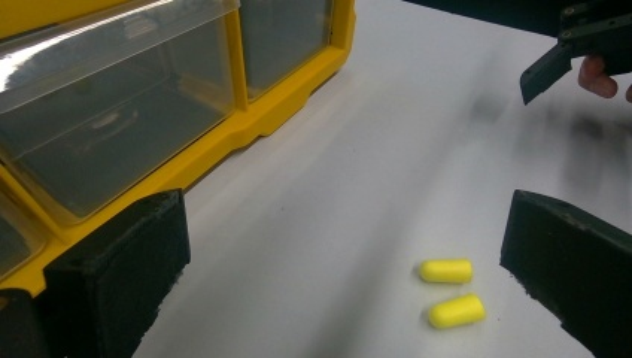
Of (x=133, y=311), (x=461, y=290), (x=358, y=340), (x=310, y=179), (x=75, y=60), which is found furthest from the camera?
(x=310, y=179)

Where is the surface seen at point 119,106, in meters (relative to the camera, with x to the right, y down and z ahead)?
(-0.084, -0.031, 0.138)

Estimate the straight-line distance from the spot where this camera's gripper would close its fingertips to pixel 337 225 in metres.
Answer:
0.079

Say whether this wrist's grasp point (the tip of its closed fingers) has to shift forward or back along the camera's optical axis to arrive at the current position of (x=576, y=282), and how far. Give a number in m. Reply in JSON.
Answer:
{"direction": "back", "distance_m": 0.042}

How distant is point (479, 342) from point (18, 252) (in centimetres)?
20.4

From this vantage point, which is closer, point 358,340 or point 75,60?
point 75,60

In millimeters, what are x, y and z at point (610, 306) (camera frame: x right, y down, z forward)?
(59, 26, 65)

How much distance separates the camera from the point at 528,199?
0.082 meters

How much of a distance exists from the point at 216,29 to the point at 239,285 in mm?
131

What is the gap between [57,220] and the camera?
0.444ft

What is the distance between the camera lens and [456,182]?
220mm

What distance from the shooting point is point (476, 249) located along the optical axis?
0.609 feet

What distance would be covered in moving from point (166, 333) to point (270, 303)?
48 millimetres

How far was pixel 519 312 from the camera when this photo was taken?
16.3 centimetres

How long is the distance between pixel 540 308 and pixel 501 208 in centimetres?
6.4

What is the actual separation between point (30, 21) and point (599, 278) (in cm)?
16.1

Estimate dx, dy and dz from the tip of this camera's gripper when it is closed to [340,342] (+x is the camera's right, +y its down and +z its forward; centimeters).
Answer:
(0.2, 6.7, 3.4)

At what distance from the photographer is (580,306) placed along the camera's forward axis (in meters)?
0.070

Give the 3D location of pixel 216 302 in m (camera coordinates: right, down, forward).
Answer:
(-0.048, 0.059, 0.155)

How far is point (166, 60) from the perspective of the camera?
5.84 inches

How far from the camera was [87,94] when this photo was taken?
0.404 ft

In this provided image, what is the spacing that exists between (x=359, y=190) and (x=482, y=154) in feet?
0.342

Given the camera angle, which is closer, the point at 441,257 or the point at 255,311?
the point at 255,311

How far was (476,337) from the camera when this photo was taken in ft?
0.503

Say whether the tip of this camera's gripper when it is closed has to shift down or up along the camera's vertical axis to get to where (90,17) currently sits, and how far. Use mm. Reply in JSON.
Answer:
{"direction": "up", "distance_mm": 62}

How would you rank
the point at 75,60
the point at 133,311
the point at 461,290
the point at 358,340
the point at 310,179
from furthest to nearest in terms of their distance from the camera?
the point at 310,179
the point at 461,290
the point at 358,340
the point at 75,60
the point at 133,311

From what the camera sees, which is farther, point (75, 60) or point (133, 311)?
point (75, 60)
